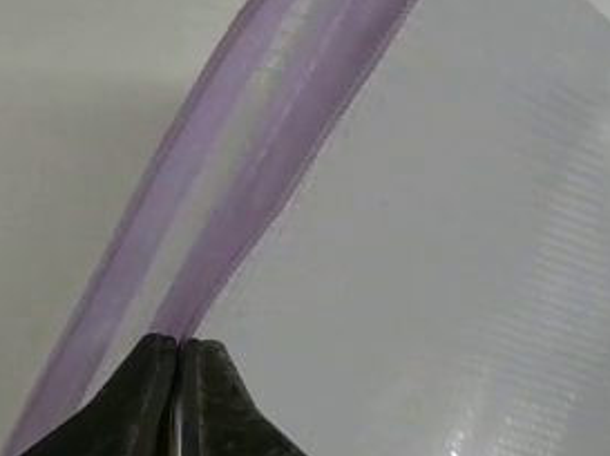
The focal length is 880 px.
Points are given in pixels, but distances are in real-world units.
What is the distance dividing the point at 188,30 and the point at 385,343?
120 millimetres

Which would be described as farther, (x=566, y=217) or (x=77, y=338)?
(x=566, y=217)

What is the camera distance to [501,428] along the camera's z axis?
29.8 cm

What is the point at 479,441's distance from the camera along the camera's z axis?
29.7 cm

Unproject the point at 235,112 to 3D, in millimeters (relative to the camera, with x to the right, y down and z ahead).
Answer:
(-23, -37, 282)

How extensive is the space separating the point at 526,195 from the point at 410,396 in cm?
7.7

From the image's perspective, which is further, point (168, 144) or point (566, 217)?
point (566, 217)

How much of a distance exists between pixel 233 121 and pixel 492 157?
0.087 meters

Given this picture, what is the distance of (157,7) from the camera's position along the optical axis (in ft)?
0.916

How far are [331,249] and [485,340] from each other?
0.199 feet

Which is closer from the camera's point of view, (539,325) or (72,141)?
(72,141)

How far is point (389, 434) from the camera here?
0.291 meters

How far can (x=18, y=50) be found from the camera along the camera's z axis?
27.1 centimetres

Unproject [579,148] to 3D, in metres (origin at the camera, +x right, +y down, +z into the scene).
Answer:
(0.091, -0.026, 0.304)

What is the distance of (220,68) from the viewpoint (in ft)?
0.926

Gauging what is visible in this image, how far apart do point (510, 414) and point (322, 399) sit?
0.064 meters

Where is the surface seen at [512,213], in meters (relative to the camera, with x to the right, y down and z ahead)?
(0.068, -0.005, 0.299)

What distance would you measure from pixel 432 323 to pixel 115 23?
142 millimetres

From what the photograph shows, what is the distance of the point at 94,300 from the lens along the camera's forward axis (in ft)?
0.902

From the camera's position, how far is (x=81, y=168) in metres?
0.274

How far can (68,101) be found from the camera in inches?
10.79
